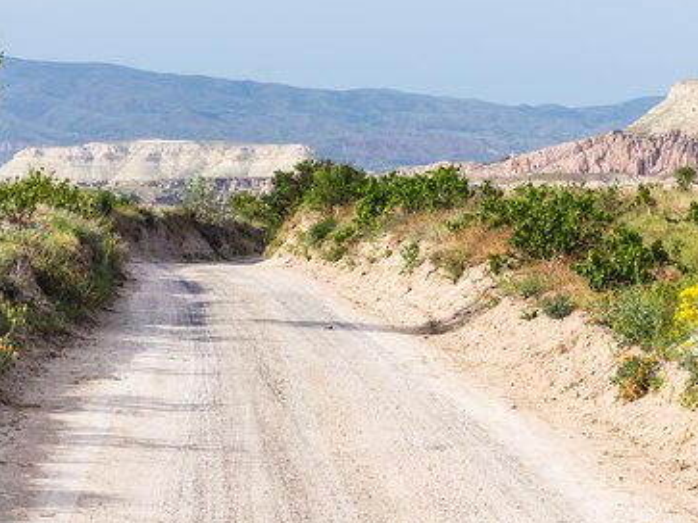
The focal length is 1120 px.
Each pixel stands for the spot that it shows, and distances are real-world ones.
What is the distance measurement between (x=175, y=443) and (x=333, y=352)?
6716 mm

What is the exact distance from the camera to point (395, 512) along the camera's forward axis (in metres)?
9.71

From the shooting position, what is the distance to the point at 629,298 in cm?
1665

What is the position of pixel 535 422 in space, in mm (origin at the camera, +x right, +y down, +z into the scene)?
(2280, 1966, 13633)

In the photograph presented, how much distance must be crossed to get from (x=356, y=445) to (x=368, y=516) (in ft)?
8.50

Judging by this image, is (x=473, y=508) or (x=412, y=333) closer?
(x=473, y=508)

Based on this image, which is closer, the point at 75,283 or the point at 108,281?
the point at 75,283

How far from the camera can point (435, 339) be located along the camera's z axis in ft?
68.7

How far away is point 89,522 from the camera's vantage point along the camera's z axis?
930 centimetres

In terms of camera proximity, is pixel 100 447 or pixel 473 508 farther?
pixel 100 447

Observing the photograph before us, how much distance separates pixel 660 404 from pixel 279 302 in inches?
579

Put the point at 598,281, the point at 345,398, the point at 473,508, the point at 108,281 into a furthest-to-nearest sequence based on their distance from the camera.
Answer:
the point at 108,281 → the point at 598,281 → the point at 345,398 → the point at 473,508

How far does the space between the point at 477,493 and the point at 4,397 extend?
663 centimetres

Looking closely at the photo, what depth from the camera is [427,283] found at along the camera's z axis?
27.4m

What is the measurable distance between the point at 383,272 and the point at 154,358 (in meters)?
14.8

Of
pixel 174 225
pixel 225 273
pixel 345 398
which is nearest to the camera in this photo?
pixel 345 398

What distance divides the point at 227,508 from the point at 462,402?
5.51m

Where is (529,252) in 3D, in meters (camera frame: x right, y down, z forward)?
(3.91, -0.18, 24.07)

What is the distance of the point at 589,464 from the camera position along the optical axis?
38.0ft

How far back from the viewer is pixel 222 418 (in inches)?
527

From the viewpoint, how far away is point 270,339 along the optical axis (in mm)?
20129

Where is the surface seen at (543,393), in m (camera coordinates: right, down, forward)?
(2.71, 1.84, 15.52)

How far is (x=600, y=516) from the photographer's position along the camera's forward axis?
31.9 ft
